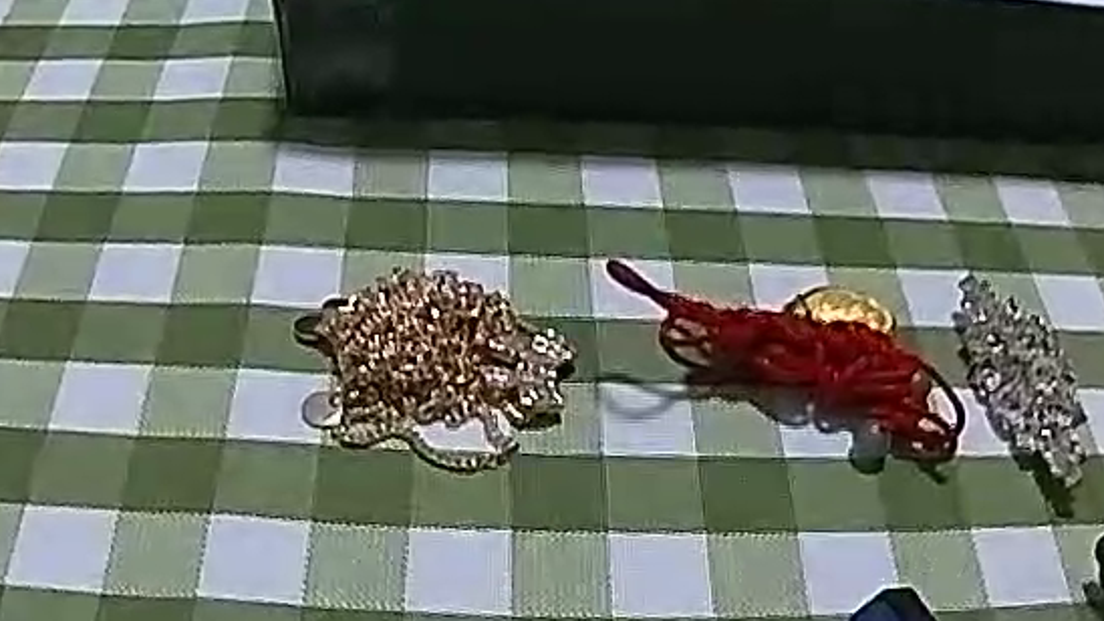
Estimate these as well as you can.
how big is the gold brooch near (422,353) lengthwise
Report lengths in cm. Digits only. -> 4.4
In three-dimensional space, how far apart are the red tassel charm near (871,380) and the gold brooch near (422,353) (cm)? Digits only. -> 7.2
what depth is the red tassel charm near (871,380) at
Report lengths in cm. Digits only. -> 18.8
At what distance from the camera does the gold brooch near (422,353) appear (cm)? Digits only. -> 19.6
